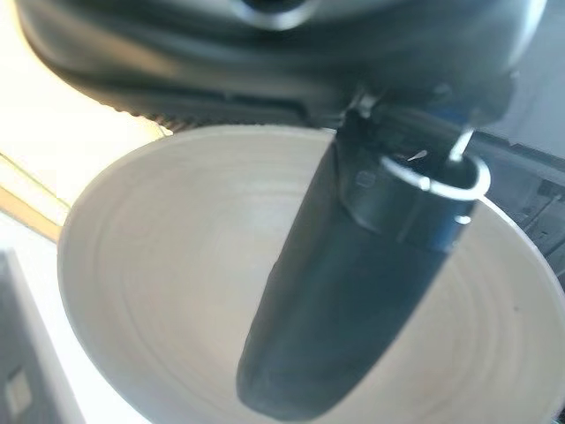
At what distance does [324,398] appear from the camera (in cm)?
6.0

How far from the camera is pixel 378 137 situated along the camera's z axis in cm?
4.9

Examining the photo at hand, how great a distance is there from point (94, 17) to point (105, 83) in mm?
11

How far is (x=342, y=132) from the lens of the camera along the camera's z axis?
1.85 inches

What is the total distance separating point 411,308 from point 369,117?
3.7cm

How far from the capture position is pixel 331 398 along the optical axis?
0.198 feet

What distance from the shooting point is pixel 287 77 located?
0.154ft

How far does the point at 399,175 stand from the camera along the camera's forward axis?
3.9 centimetres

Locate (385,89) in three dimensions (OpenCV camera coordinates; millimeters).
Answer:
(17, -24, 49)

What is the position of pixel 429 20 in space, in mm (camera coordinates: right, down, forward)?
(22, -33, 43)

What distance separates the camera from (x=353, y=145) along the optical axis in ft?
0.137

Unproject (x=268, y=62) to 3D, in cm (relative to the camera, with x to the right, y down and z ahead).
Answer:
(-0.4, -2.8, 4.6)

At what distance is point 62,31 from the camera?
0.144ft

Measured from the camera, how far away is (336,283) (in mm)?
46

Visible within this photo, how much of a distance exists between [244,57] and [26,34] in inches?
1.57

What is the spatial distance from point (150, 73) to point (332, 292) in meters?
0.051
